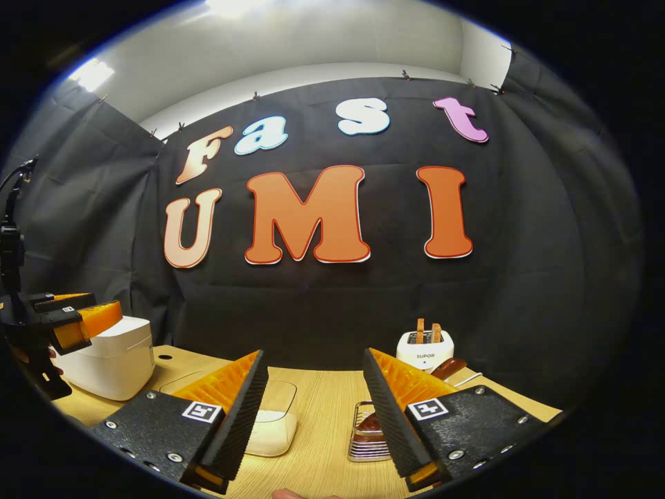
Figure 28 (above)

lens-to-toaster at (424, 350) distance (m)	0.372
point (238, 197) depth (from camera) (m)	0.674
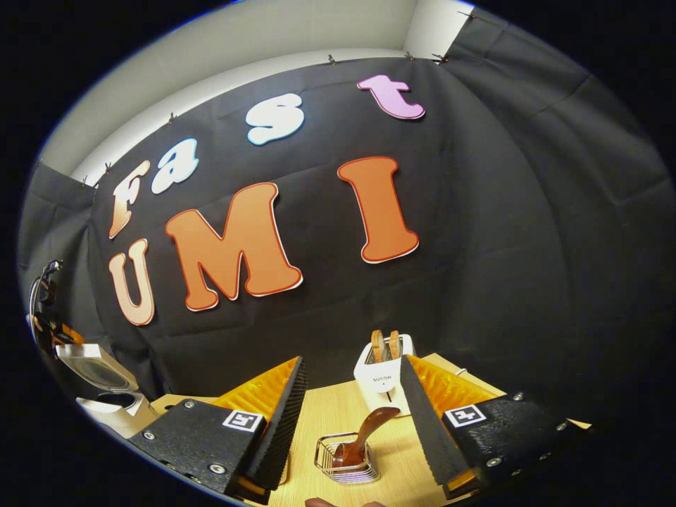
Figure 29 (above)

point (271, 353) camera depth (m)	0.567
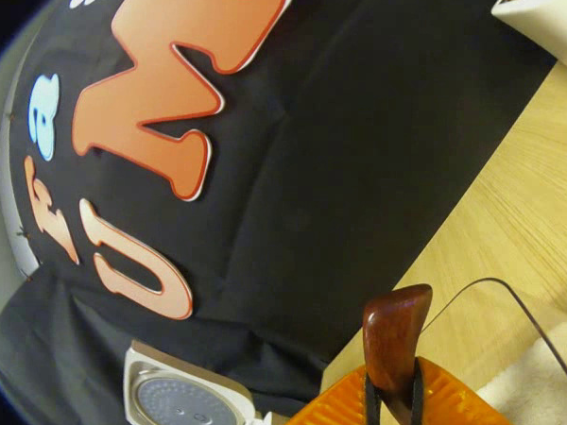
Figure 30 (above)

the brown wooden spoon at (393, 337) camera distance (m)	0.097
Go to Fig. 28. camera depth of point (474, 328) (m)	0.574
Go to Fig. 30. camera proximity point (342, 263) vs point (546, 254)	point (546, 254)
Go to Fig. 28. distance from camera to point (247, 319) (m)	0.630
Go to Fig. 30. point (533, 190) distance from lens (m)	0.250
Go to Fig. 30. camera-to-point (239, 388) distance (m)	0.437
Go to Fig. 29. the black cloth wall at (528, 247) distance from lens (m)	0.490
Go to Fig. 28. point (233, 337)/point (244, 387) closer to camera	point (244, 387)
